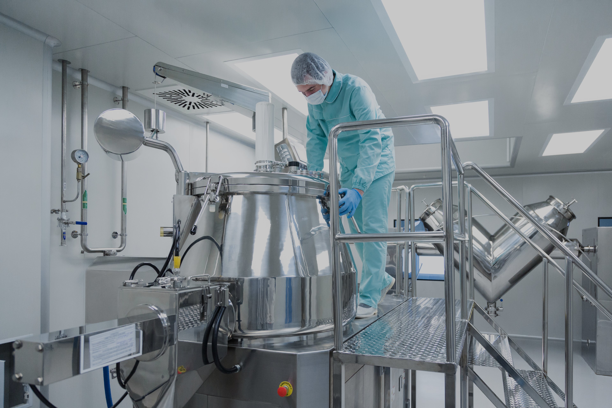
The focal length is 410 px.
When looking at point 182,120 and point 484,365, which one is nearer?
point 484,365

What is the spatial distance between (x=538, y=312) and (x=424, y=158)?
2.73 meters

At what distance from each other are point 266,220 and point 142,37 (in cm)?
185

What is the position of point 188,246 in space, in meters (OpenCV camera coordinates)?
(-0.36, 0.13, 1.24)

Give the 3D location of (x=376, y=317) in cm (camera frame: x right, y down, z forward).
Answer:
(29, 46, 167)

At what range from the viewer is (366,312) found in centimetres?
166

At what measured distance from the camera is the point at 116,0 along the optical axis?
2059mm

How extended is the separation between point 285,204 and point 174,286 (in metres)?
0.43

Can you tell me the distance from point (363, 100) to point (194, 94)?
189 centimetres

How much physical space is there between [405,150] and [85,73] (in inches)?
185

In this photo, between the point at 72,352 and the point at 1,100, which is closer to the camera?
the point at 72,352

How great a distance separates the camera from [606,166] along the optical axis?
5.76 metres

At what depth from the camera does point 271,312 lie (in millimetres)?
1122

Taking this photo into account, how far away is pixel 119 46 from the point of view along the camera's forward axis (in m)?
2.57

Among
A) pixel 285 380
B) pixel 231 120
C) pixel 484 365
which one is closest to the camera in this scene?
pixel 285 380

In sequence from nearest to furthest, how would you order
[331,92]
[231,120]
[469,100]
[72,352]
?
[72,352] < [331,92] < [469,100] < [231,120]

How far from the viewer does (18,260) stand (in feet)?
7.20

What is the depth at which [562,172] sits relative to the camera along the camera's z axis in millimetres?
6172

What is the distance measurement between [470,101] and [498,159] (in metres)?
2.88

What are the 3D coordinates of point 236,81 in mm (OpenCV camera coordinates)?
(-522, -920, 3062)

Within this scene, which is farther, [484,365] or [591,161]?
[591,161]

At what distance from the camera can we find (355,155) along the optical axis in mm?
1896

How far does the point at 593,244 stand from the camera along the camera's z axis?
4.27 m
